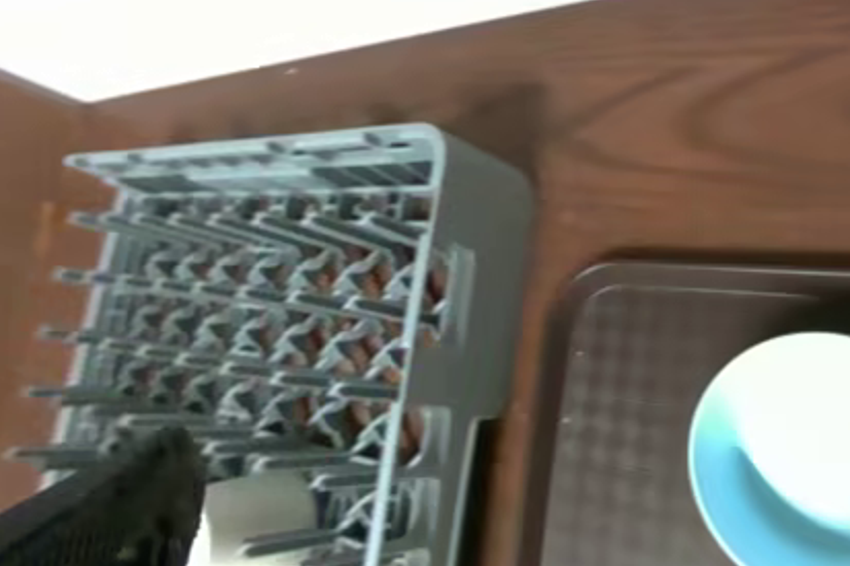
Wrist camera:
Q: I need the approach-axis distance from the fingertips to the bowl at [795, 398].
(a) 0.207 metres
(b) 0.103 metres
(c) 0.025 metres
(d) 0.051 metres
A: a
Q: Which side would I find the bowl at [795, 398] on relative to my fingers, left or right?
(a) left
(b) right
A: b
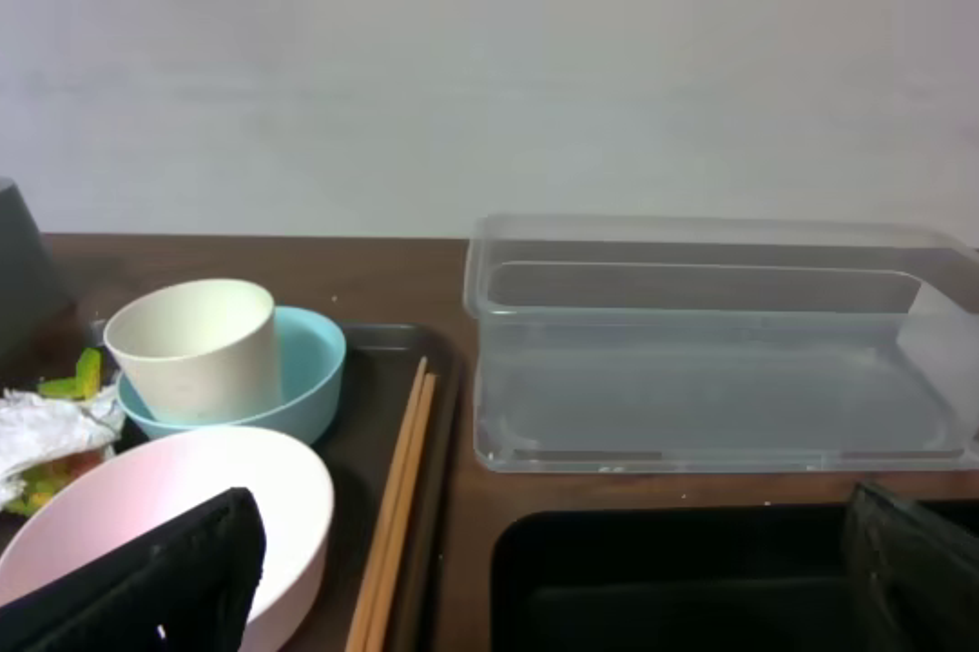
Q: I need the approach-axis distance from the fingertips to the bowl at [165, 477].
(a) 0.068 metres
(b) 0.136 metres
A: b
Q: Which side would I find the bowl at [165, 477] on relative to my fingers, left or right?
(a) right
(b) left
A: b
